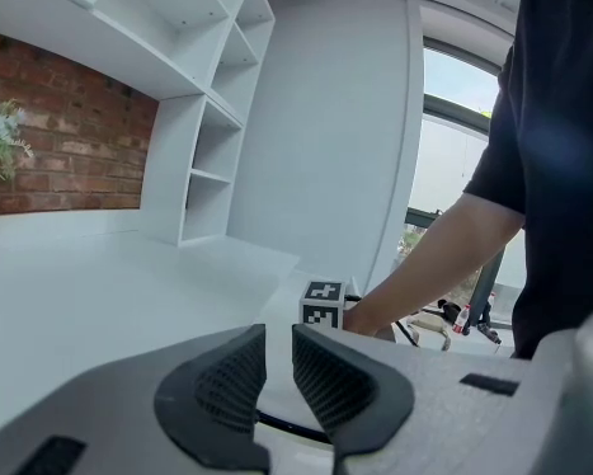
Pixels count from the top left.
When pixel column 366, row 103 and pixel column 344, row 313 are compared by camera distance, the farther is pixel column 366, row 103.
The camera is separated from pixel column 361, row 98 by 38 in.
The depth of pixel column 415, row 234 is 54 in.
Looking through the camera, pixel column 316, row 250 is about 44 in away.
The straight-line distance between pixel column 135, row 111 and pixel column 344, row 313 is 37 in.
